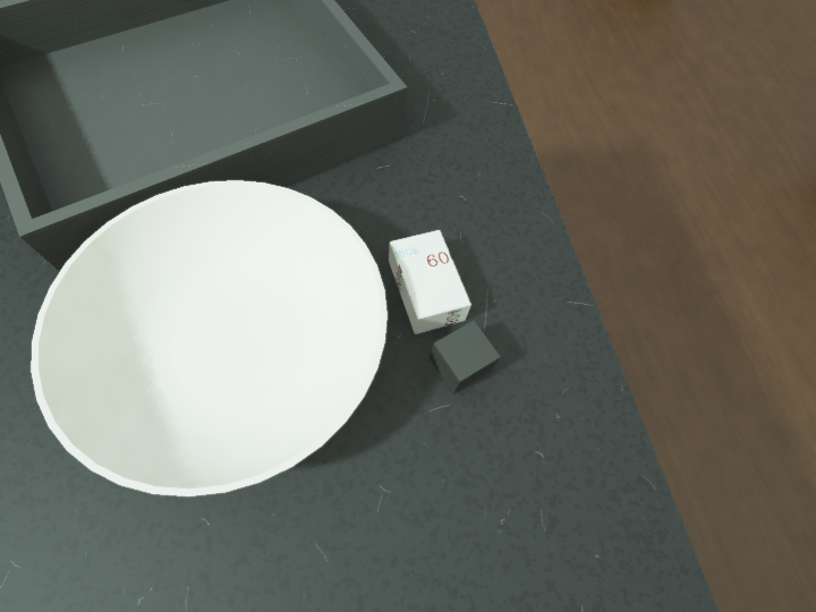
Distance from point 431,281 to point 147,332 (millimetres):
164
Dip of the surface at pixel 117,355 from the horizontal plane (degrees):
39
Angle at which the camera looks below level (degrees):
64
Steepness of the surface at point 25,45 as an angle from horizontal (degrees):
90
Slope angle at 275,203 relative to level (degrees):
63
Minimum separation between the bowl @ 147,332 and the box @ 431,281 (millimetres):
23
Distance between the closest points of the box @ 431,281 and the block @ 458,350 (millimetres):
10
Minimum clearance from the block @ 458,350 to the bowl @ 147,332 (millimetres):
32
